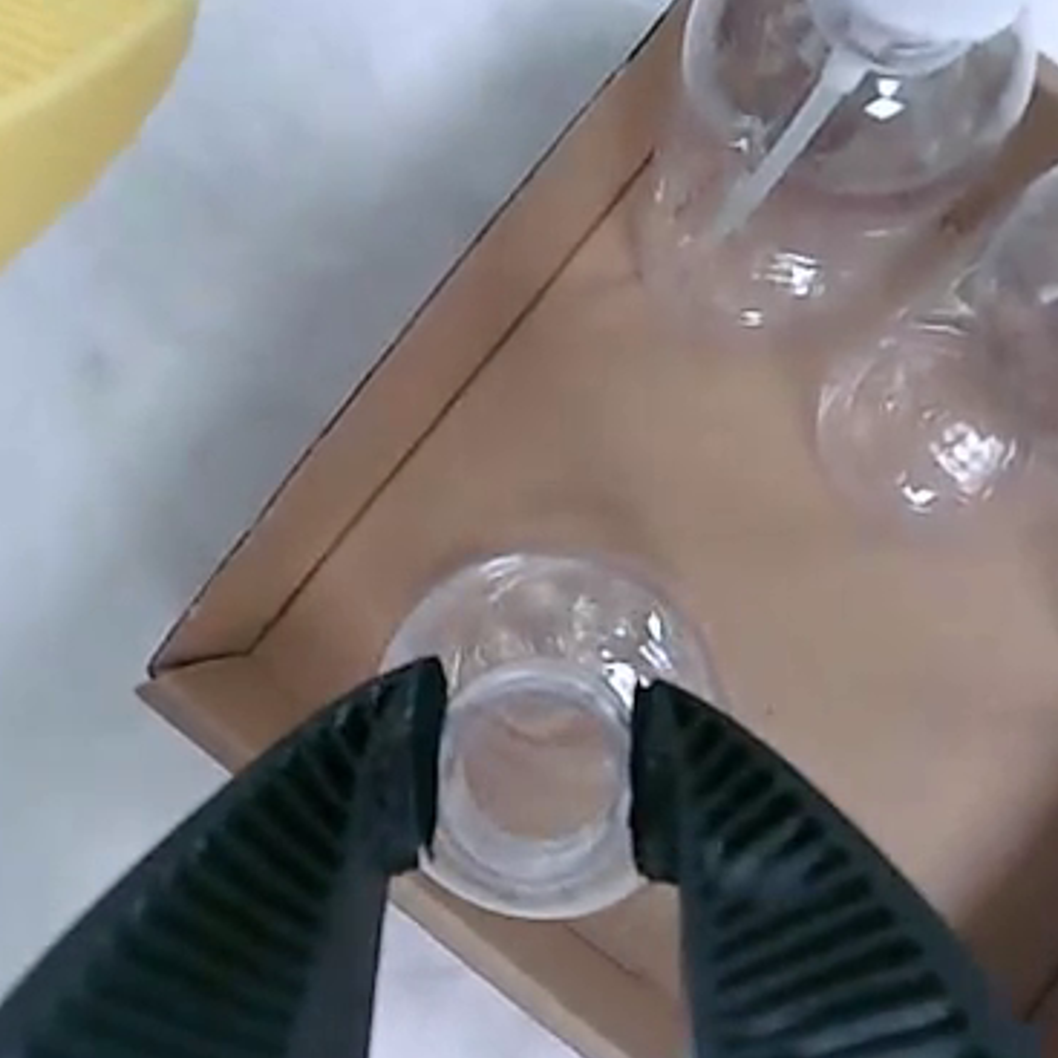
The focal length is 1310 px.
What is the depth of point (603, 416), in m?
0.24
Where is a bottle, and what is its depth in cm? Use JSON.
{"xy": [860, 59], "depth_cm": 14.3}
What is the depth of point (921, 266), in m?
0.23
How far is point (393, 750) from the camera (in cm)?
12.3
